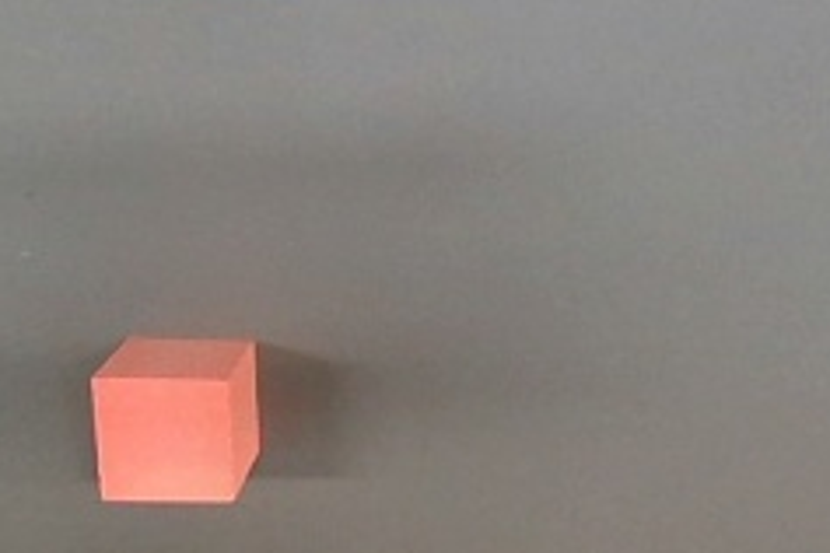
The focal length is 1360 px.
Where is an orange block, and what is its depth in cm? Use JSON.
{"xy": [173, 400], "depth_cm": 61.3}
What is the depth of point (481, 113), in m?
0.638
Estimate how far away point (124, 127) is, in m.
0.637
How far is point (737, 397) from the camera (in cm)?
68.0
